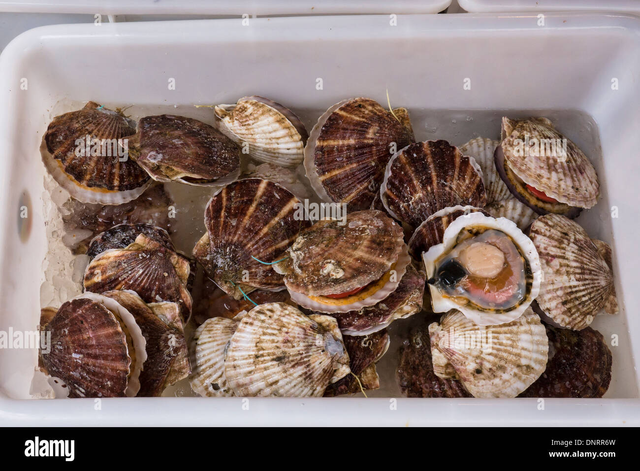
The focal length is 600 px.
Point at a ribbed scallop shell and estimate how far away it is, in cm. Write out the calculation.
Pixel: (285, 353)
Edges: (226, 356), (346, 351)
Apparent size = √((346 − 226)² + (356 − 351)²) = 120 px
Physical size ≈ 10.4 cm
Depth = focal length × physical size ÷ apparent size = 600 × 10.4 ÷ 120 = 52.0 cm
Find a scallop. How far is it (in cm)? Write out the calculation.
Pixel: (345, 262)
Edges: (285, 284), (402, 243)
Apparent size = √((402 − 285)² + (284 − 243)²) = 124 px
Physical size ≈ 10.6 cm
Depth = focal length × physical size ÷ apparent size = 600 × 10.6 ÷ 124 = 51.3 cm
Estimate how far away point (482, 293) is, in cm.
53.0
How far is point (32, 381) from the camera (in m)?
0.525
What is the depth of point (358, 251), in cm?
49.9
